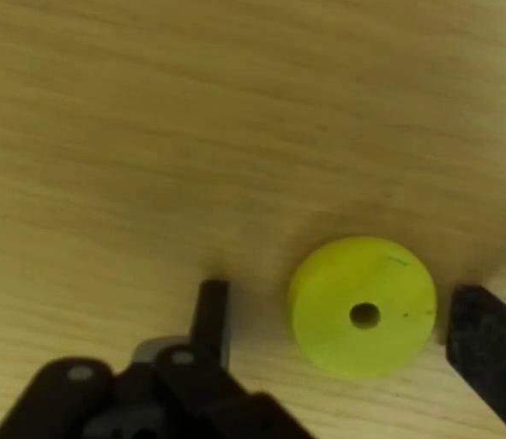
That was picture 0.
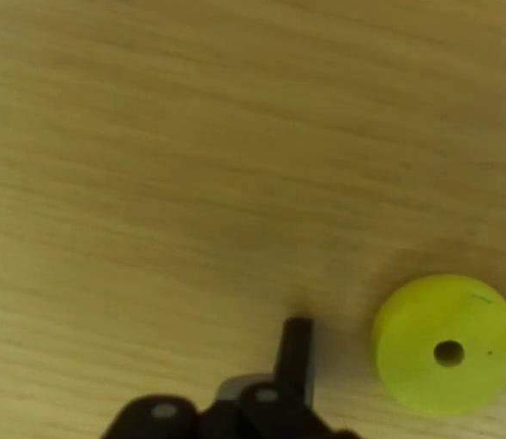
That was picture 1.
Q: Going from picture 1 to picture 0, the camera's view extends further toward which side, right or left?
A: Right
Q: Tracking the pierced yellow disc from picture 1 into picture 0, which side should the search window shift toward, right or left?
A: Left
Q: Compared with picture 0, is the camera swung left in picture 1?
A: Yes
